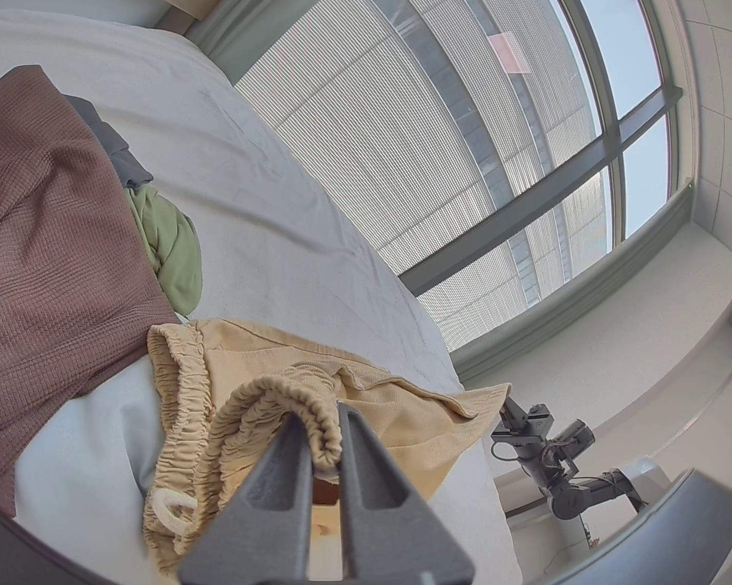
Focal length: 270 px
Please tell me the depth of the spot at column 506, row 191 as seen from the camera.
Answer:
It's about 135 centimeters away.
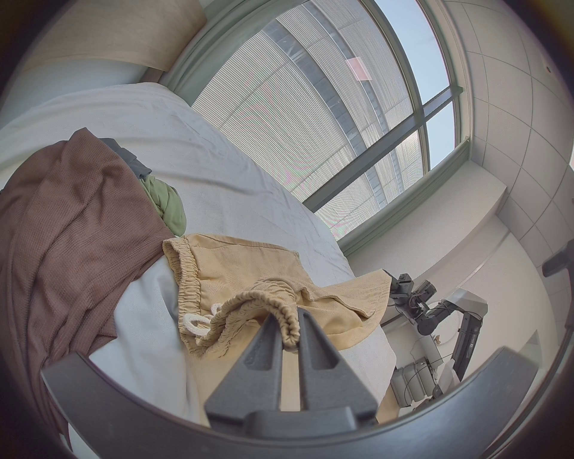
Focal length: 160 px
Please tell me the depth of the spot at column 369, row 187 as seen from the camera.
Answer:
It's about 161 centimeters away.
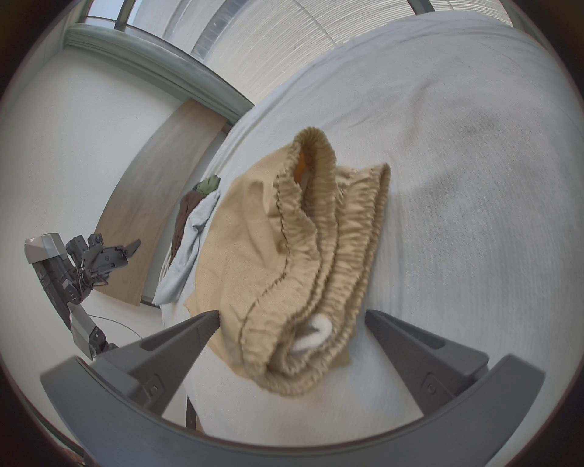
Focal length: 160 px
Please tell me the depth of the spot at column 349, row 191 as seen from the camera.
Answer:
It's about 10 centimeters away.
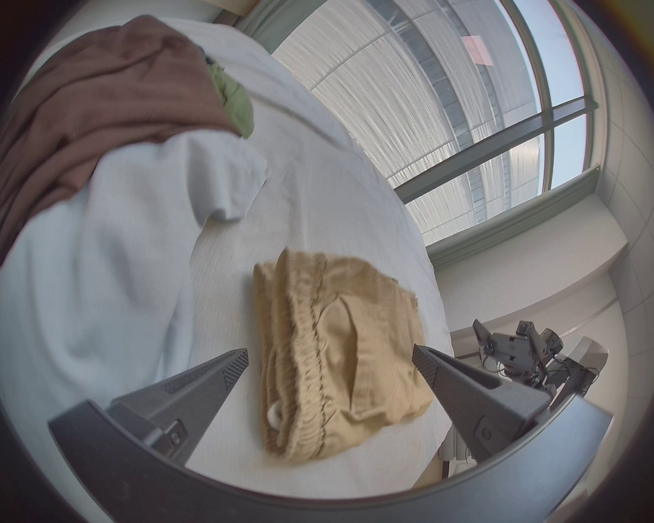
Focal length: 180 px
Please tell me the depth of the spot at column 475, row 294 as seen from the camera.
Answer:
It's about 152 centimeters away.
